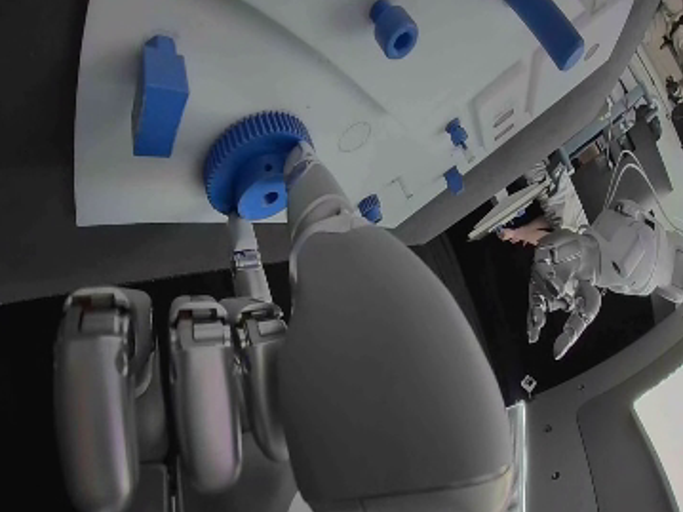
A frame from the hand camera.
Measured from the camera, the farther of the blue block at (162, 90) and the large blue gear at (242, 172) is the large blue gear.
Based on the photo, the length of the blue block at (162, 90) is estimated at 0.030m.
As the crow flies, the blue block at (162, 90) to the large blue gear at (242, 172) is 0.059m.
